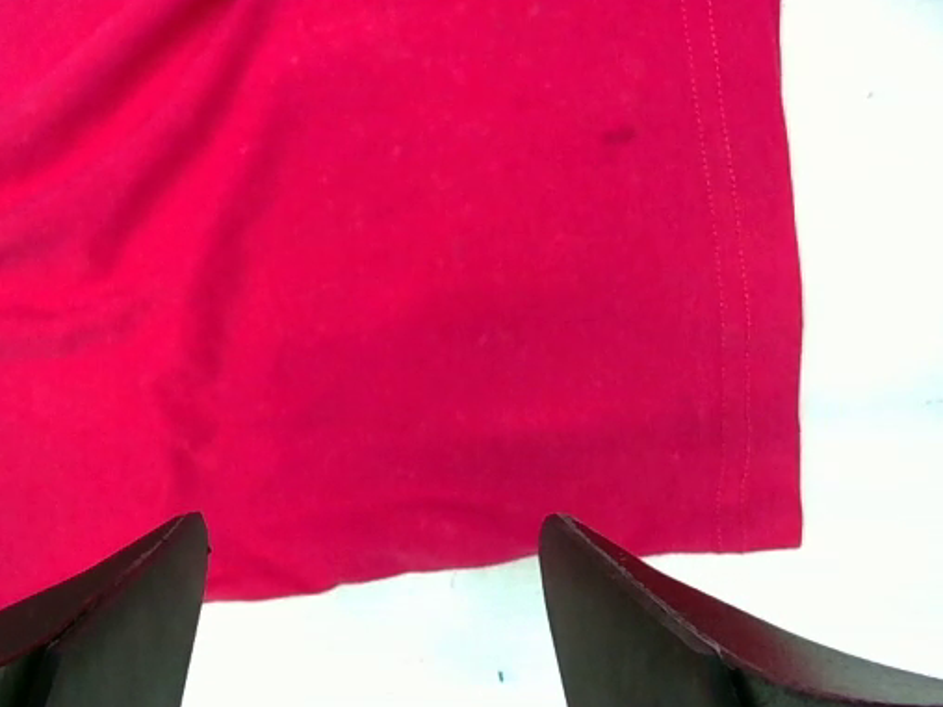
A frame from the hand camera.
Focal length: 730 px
Is the gripper pointing at the cloth @ (374, 275) tightly enough, meaning within 44 millimetres? -> yes
From this vantage point, how far off is the cloth @ (374, 275)? -> about 234 millimetres
